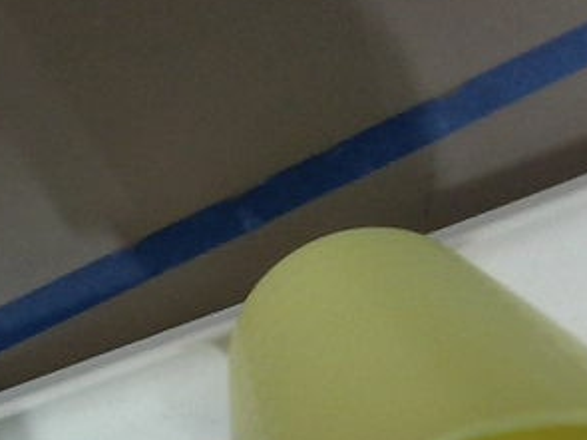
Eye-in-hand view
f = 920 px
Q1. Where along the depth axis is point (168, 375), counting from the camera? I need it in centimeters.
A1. Close to 20.9 cm.

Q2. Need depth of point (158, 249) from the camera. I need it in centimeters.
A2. It's roughly 20.0 cm from the lens.

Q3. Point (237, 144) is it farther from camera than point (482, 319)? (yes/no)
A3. yes

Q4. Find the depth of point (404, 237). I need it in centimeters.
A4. Depth: 18.5 cm.

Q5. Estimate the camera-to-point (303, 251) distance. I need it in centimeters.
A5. Roughly 18.3 cm from the viewpoint.

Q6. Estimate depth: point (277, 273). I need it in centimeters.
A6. That's 18.0 cm.

